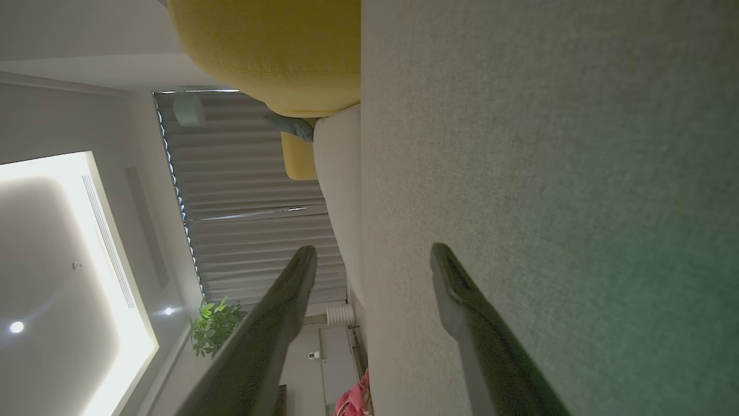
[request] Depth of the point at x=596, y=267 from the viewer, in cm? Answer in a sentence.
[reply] From where the picture was taken, the point at x=596, y=267 is about 8.7 centimetres away.
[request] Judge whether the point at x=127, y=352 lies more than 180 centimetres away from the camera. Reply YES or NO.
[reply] YES.
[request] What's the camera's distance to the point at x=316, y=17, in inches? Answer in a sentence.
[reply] Looking through the camera, the point at x=316, y=17 is about 18.4 inches away.
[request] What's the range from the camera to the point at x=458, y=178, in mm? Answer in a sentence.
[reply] The point at x=458, y=178 is at a depth of 152 millimetres.
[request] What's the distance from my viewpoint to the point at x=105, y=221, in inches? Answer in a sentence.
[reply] The depth of the point at x=105, y=221 is 102.5 inches.
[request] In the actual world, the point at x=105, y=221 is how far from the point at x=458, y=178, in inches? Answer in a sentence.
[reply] The estimated distance from the point at x=458, y=178 to the point at x=105, y=221 is 138.9 inches.
